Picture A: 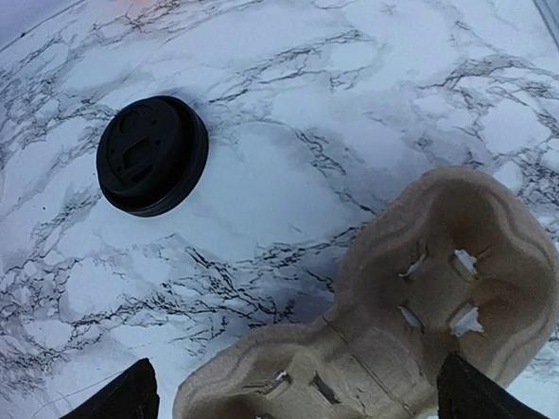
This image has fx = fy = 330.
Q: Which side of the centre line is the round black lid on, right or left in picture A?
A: Left.
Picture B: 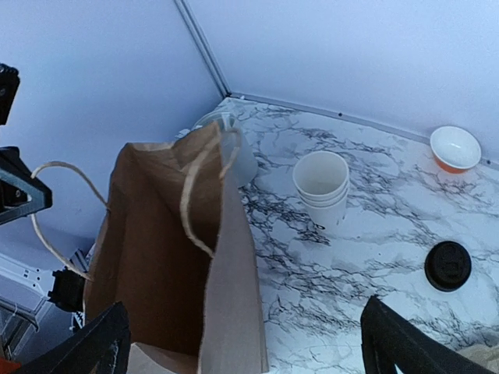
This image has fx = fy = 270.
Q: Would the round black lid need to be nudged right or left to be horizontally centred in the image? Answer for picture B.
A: Left.
